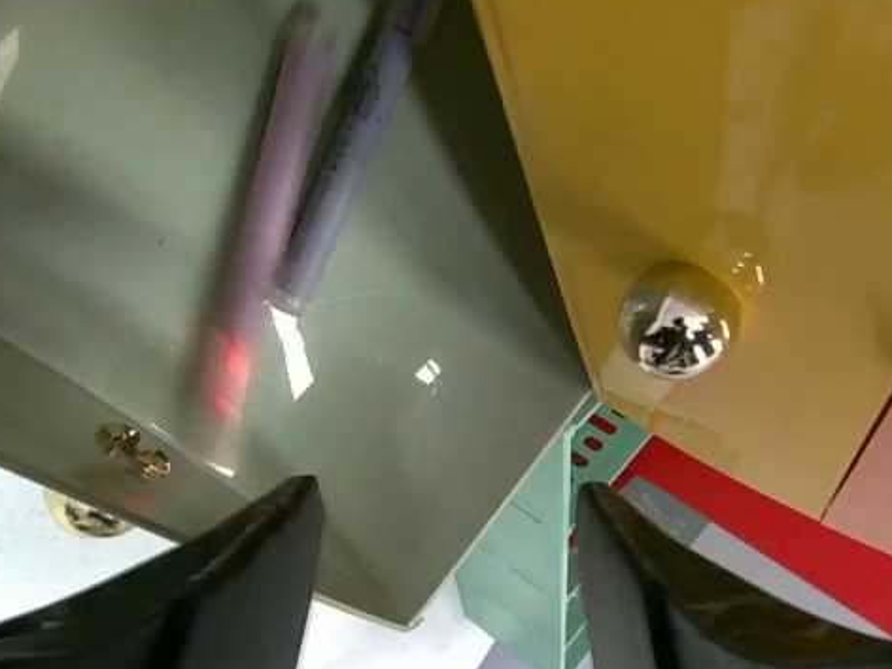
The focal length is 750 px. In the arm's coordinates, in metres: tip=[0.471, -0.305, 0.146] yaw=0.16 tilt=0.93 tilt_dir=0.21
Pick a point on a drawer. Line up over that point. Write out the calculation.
Drawer: at (813, 127)
Where the gripper would land: (113, 283)
Offset right in the picture ≈ 0.031 m
Offset up in the picture ≈ 0.076 m
Picture right, in the arm's axes = (cos(yaw), sin(yaw)) = (cos(0.16), sin(0.16)) = (0.987, 0.159)
Picture up, in the arm's axes = (-sin(yaw), cos(yaw)) = (-0.159, 0.987)
Move = offset right · picture right + offset up · picture up = 0.031 · (0.987, 0.159) + 0.076 · (-0.159, 0.987) = (0.019, 0.080) m
Target = tip + move = (0.471, -0.305) + (0.019, 0.080) = (0.490, -0.225) m
Distance to move = √(0.019² + 0.080²) = 0.082 m
Lined up to begin with (within 0.02 m)? 0.082 ≥ 0.02, so no
